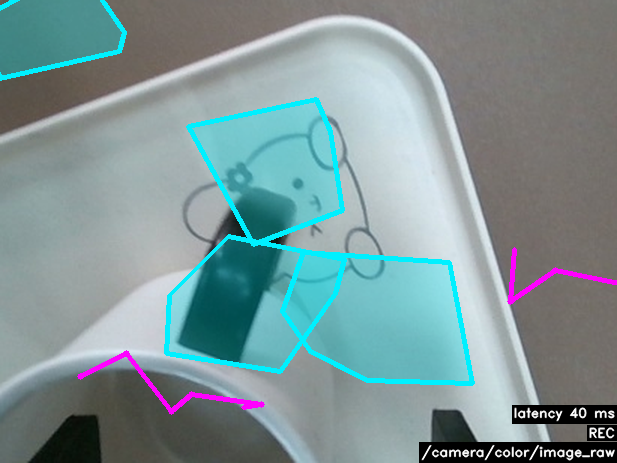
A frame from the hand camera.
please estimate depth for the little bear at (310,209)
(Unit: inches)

8 in

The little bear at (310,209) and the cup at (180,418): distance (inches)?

4 in

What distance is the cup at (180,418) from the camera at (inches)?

9 in

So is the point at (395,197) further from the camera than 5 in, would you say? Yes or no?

Yes

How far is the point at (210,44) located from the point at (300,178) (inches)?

2 in

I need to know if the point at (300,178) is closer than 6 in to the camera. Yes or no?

No

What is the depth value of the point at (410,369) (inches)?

9 in

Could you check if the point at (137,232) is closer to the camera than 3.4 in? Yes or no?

No

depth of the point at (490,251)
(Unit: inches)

8 in

